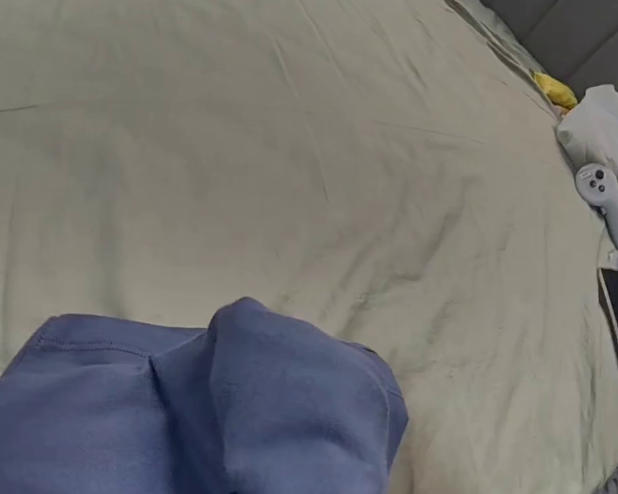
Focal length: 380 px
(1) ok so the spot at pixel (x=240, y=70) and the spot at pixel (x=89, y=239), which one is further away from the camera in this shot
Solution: The spot at pixel (x=240, y=70)
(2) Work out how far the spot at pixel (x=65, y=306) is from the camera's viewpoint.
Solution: Approx. 6.1 inches
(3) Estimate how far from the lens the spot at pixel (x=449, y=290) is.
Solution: Approx. 10.2 inches
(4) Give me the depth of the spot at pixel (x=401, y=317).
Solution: Approx. 9.0 inches
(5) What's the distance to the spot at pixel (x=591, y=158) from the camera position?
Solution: Approx. 19.0 inches
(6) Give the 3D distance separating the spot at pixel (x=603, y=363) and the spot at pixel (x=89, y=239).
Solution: Approx. 18.0 inches
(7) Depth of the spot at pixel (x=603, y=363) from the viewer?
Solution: Approx. 12.3 inches
